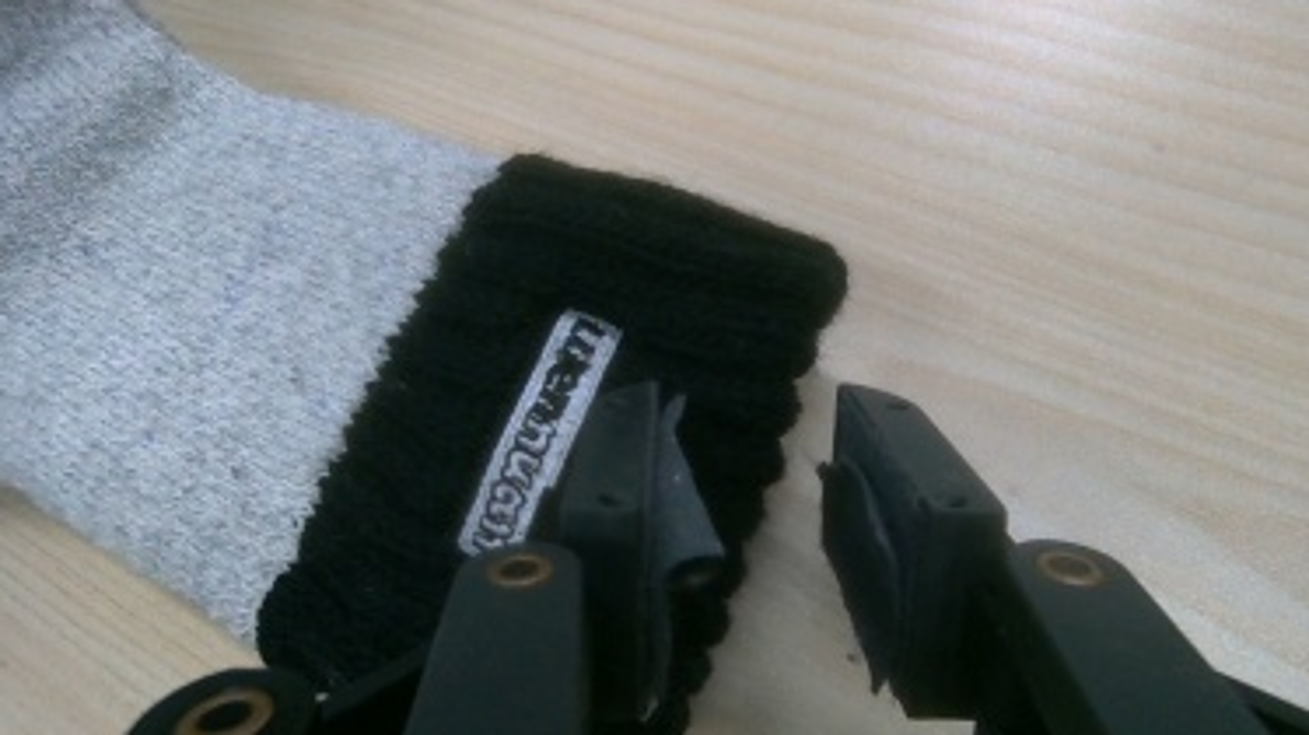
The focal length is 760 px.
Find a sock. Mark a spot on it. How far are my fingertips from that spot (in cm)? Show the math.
Where the fingertips would meet: at (737, 439), depth ≈ 11.2 cm
Sock: at (274, 285), depth ≈ 16.5 cm
Ahead = object depth - fingertip depth = 16.5 - 11.2 = 5.3 cm
Right of the fingertips ≈ -9.7 cm
Down from the fingertips ≈ -3.0 cm
Total distance = √(ahead² + right² + down²) = √(5.3² + (-9.7)² + (-3.0)²) = 11.5 cm
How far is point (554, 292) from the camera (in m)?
0.131
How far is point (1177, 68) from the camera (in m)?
0.150
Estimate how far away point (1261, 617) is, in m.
0.115
